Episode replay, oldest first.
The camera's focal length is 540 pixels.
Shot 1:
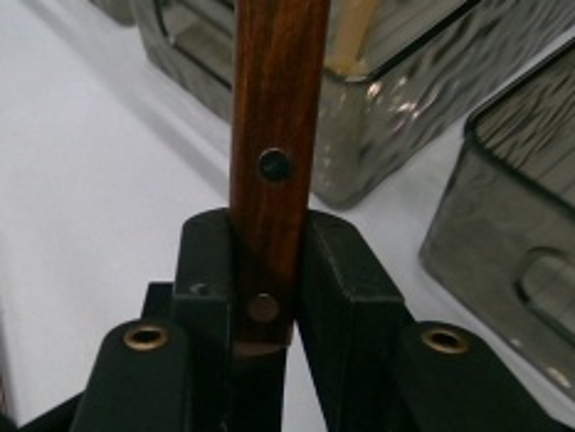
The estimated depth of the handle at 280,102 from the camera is 8cm.
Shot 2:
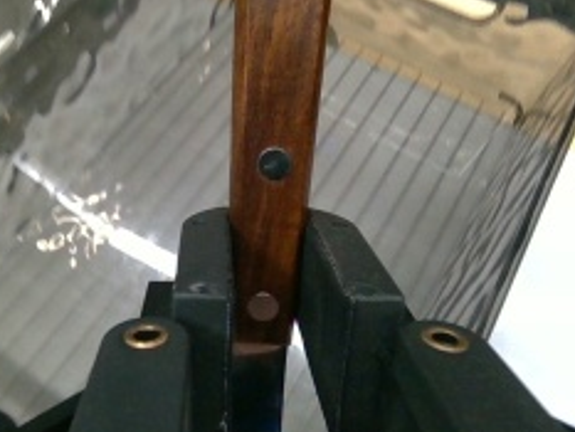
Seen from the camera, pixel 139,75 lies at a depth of 22cm.
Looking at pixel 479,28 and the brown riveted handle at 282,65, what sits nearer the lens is the brown riveted handle at 282,65.
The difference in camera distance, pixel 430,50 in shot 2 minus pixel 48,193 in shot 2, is 5cm.
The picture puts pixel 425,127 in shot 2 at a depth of 25cm.
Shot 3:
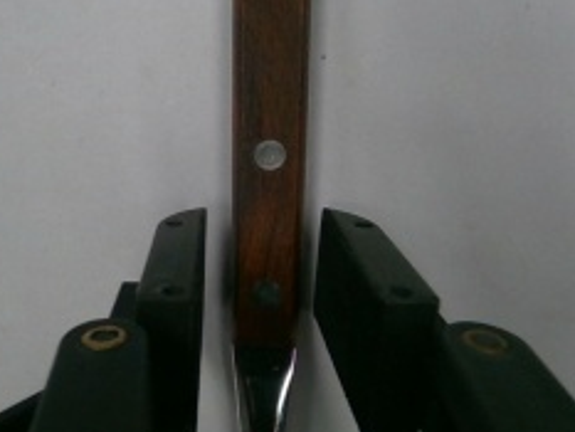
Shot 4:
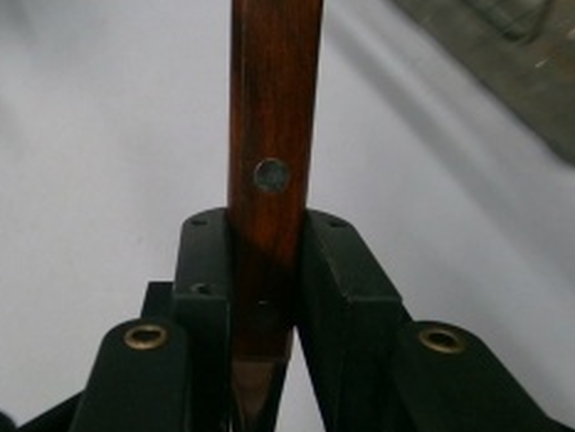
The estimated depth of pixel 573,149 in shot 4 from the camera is 18cm.
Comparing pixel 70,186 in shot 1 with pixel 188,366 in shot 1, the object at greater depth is pixel 70,186 in shot 1.
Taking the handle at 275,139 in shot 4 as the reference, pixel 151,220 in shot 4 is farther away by 12cm.
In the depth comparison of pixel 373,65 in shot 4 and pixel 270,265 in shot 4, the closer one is pixel 270,265 in shot 4.
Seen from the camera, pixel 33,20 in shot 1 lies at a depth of 32cm.
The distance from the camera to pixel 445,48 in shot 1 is 20cm.
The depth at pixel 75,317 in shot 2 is 19cm.
